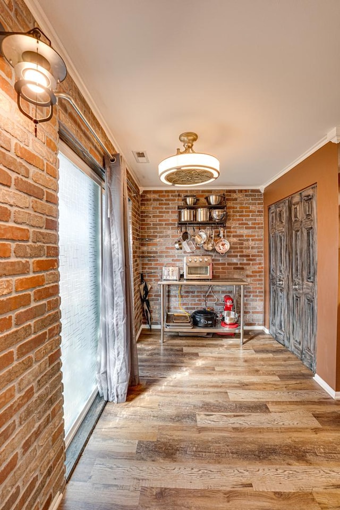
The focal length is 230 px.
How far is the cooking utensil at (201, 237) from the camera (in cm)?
381.1
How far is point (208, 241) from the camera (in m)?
3.83
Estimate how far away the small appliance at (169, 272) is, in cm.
360.7
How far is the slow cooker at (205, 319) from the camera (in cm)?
347.5
